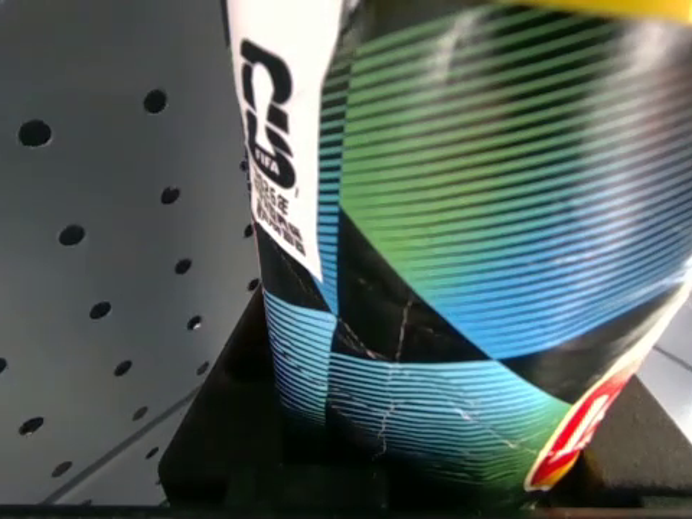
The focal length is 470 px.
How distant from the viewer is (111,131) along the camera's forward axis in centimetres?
10.9

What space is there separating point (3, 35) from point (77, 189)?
34 millimetres

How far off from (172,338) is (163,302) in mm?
17

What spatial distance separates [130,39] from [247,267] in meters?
0.09

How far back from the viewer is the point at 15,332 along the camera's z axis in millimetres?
114

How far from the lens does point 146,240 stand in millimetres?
131

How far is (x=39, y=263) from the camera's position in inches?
4.38

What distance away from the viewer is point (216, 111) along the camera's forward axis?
0.13m

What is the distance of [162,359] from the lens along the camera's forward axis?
0.16m

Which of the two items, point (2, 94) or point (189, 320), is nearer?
point (2, 94)

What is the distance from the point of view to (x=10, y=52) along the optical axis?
0.09 m

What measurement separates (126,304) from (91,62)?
0.219 ft

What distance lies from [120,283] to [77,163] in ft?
0.12

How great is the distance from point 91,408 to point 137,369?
0.65 inches

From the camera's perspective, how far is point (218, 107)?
0.13 m

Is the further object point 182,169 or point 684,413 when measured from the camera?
point 684,413

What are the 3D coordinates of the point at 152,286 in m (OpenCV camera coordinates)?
(-0.057, 0.008, 0.141)

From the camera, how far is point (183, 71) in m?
0.12

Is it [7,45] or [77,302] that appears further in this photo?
[77,302]

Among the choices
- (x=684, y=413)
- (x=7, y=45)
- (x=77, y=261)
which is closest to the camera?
(x=7, y=45)

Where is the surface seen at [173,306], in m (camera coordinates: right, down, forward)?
(-0.055, 0.015, 0.152)

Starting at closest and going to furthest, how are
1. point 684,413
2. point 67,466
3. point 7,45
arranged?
1. point 7,45
2. point 67,466
3. point 684,413

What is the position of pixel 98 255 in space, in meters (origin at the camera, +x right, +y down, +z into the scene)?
(-0.063, -0.001, 0.122)
